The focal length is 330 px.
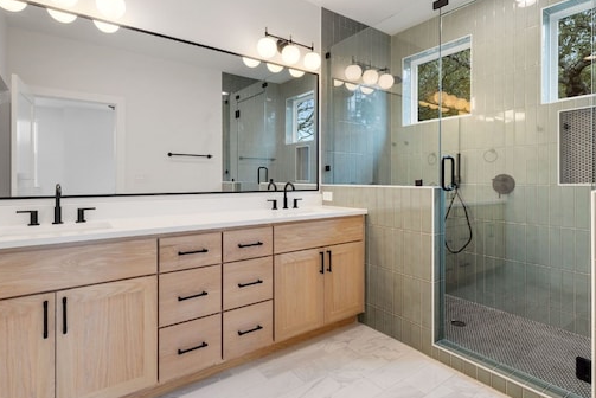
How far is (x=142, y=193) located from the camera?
2.08 metres

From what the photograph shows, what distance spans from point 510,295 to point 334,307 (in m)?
1.38

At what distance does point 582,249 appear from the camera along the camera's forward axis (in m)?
2.01

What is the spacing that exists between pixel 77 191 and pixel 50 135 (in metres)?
0.33

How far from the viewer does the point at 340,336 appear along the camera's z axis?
2424 millimetres

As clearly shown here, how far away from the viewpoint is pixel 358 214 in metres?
2.48

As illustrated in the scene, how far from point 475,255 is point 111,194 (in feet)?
8.55

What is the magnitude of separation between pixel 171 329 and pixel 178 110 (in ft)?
4.44

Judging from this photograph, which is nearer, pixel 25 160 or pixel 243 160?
pixel 25 160

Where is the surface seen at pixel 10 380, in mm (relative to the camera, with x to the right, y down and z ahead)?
(-1118, 705, 1353)

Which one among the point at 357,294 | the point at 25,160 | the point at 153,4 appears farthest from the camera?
the point at 357,294

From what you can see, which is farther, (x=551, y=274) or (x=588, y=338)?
(x=551, y=274)

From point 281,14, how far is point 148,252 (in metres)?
2.17

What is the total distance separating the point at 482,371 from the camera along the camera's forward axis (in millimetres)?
1879

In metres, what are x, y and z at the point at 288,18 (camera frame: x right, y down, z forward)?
(-0.08, -1.52, 2.75)

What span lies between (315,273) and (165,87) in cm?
158

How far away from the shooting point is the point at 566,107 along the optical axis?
214cm

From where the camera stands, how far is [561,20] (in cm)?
211

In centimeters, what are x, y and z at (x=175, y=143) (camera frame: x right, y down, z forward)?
(-81, -37, 221)

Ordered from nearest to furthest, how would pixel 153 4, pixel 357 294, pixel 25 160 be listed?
pixel 25 160 → pixel 153 4 → pixel 357 294

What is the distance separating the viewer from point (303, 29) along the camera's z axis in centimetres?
284

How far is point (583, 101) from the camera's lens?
205 centimetres
